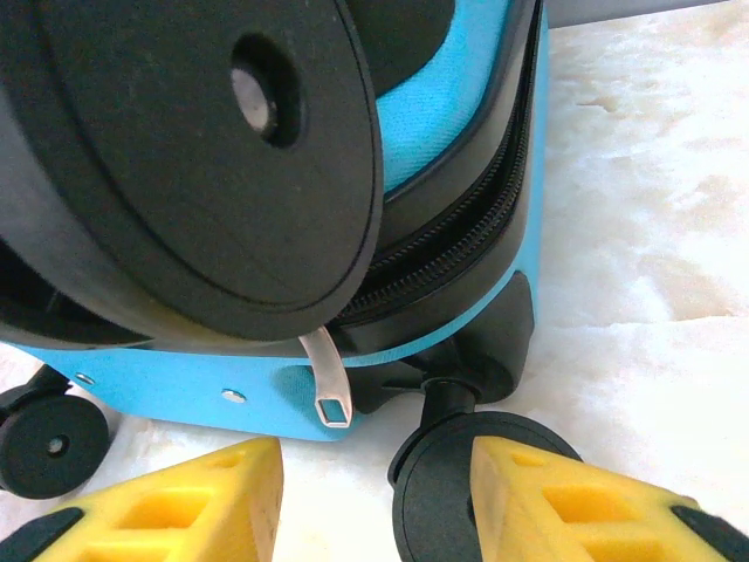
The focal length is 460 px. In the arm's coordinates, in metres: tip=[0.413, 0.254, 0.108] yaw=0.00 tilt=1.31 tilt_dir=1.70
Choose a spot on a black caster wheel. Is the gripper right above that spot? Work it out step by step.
Black caster wheel: pixel (430, 468)
Spot straight below the gripper: (447, 529)
Gap right in the picture ≈ -0.002 m
Gap up in the picture ≈ 0.016 m
Picture right, in the arm's axes = (cos(yaw), sin(yaw)) = (cos(0.00), sin(0.00)) = (1.000, 0.000)
Picture up, in the arm's axes = (-sin(yaw), cos(yaw)) = (0.000, 1.000)
Move = gap right × picture right + gap up × picture up = -0.002 × (1.000, 0.000) + 0.016 × (0.000, 1.000) = (-0.002, 0.016) m
Goal = tip + move = (0.413, 0.254) + (-0.002, 0.016) = (0.411, 0.270) m
Distance to move = √((-0.002)² + 0.016²) = 0.016 m
Lined up (within 0.02 m)? 0.016 < 0.02, so yes
